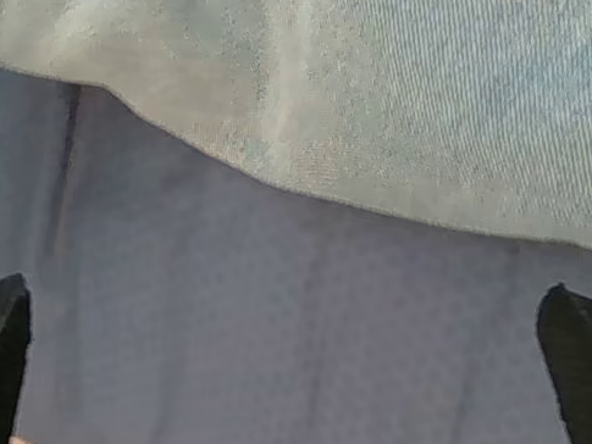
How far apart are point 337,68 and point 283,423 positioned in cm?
15.3

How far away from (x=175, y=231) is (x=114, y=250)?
3.6cm

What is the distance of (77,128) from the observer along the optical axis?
36.2 centimetres

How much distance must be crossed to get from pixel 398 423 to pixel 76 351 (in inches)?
6.53

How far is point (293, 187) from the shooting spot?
11.83 inches

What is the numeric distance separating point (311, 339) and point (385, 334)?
32mm

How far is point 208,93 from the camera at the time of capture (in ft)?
0.964

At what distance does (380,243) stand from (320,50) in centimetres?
7.7

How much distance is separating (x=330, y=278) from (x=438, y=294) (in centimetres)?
4.4

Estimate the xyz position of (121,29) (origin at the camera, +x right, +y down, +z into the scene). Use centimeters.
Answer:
(-6.1, -6.5, 27.5)

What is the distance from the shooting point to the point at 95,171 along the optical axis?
359 mm

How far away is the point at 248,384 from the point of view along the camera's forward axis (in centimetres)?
34.0

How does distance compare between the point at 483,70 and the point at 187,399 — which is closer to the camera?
the point at 483,70

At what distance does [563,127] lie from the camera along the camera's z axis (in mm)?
232

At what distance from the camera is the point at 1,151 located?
1.251 feet

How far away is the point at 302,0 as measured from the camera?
274 millimetres

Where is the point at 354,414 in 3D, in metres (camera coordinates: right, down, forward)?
(0.023, 0.078, 0.318)

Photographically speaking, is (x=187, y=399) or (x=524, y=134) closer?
(x=524, y=134)

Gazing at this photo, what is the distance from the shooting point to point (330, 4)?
26.9 centimetres

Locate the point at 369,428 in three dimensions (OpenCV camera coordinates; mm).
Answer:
(29, 84, 315)
